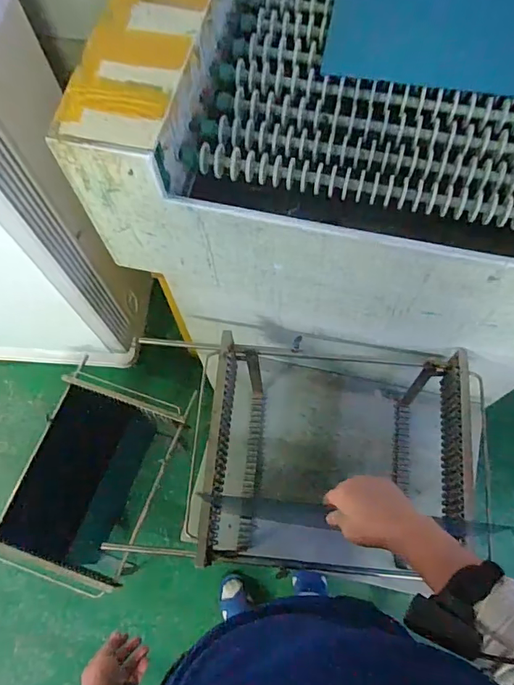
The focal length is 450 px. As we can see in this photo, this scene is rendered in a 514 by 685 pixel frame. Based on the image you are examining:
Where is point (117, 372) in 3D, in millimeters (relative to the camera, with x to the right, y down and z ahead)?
(-530, 133, 1737)

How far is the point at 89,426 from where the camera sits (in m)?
1.409

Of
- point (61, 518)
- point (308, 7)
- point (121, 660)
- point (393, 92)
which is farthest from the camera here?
point (61, 518)

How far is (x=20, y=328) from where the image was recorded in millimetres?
1646

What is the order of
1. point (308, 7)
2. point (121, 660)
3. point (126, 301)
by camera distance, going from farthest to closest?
1. point (126, 301)
2. point (308, 7)
3. point (121, 660)

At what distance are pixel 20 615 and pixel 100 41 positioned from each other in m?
1.550

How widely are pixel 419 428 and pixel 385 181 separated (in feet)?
1.869

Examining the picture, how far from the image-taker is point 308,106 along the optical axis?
29.81 inches

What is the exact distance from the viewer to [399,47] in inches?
32.02

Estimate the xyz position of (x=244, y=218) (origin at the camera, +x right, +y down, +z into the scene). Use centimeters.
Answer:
(-1.7, -16.6, 68.5)

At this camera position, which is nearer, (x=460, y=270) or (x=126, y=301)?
(x=460, y=270)

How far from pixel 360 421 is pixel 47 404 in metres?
1.215

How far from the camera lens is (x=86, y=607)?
4.386 ft

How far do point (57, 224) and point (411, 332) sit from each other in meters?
0.851

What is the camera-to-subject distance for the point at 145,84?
26.57 inches

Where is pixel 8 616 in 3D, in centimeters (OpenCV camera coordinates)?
(-81.3, 89.8, 135.0)

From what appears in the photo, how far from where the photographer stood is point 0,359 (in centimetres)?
170.0

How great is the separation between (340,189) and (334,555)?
678mm

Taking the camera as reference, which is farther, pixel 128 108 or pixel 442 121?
pixel 442 121

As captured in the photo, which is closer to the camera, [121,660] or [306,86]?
[121,660]

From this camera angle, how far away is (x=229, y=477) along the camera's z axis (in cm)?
99.5

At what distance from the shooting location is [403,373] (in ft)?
3.200

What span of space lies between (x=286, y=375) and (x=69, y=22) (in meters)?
0.883
